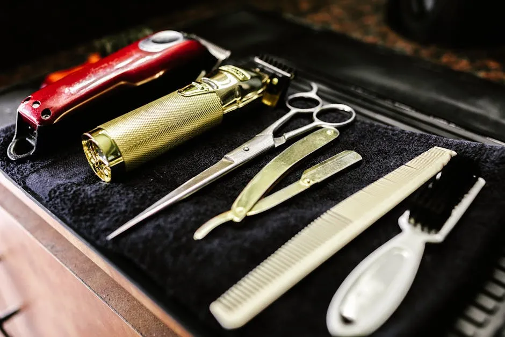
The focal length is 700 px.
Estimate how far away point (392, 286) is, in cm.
31.7
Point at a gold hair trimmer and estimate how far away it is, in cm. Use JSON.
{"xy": [180, 116], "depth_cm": 39.7}
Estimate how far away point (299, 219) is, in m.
0.362
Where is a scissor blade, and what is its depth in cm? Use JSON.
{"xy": [180, 193], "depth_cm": 36.9}
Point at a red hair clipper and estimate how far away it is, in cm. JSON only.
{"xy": [107, 80], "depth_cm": 40.7}
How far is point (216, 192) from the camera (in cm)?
38.1
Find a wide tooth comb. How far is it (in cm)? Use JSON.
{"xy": [323, 239], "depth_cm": 33.9}
